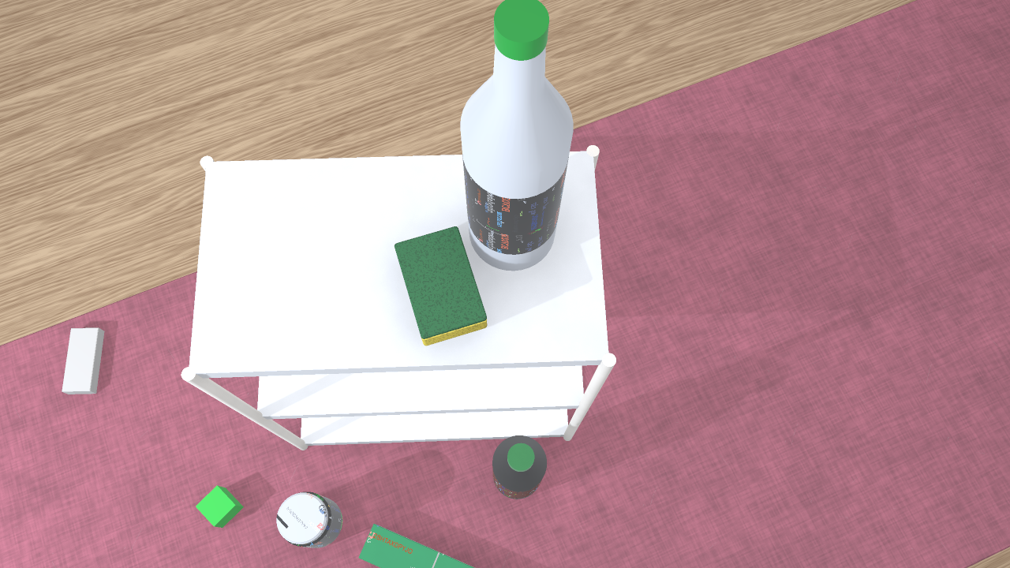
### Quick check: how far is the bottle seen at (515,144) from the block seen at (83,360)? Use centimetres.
84.5 centimeters

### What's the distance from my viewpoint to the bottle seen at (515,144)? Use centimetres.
53.1 centimeters

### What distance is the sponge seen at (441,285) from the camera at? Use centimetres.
69.1 centimeters

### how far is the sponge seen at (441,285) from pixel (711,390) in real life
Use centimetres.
57.5 centimeters

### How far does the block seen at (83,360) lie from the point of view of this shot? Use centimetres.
112.3 centimeters

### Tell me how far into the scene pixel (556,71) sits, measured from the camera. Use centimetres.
219.4 centimeters

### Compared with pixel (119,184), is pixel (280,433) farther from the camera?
no

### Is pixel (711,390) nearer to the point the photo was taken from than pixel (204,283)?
no

